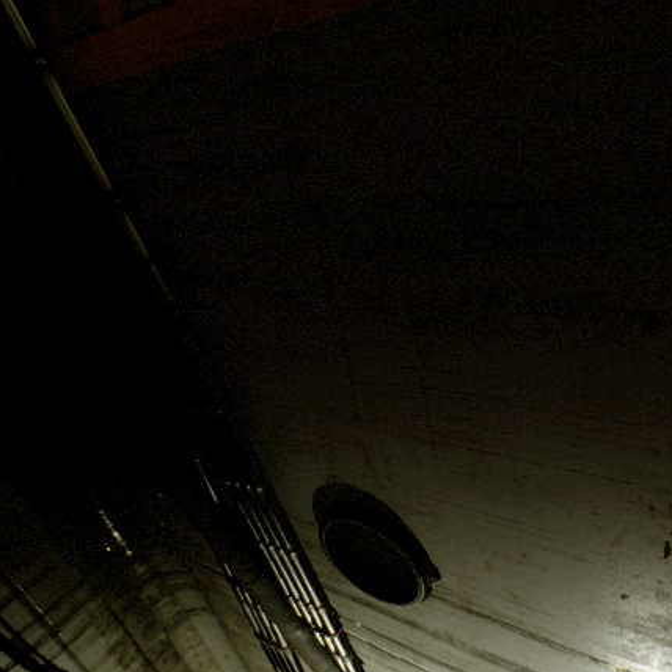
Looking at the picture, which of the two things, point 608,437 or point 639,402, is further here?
point 608,437

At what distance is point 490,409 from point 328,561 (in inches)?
81.8

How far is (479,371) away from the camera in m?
1.98

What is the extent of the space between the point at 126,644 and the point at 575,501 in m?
5.28

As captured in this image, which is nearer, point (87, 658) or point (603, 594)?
point (603, 594)

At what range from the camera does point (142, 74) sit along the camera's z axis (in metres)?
2.40

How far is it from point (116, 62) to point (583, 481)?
8.69ft

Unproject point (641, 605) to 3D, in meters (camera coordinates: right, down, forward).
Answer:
(1.38, 1.23, 1.98)

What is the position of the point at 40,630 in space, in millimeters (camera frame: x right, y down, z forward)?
(-2647, 2709, 4615)

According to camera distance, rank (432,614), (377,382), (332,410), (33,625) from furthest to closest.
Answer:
(33,625) > (432,614) > (332,410) > (377,382)

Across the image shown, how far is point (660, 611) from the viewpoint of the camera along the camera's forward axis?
1.93 m

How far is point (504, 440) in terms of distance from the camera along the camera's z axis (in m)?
2.05

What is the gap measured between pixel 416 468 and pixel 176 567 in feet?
13.3

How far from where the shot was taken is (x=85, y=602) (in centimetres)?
492

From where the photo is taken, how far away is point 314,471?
3.03 metres

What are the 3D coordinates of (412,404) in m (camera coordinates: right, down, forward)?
(0.37, 0.34, 2.29)

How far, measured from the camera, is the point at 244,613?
5.04 meters

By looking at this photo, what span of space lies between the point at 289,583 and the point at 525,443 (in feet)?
8.27

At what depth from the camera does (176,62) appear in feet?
7.39

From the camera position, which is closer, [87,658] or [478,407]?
[478,407]

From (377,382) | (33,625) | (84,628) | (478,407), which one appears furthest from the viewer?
(84,628)

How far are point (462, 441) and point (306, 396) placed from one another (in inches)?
36.0

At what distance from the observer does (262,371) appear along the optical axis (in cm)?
287
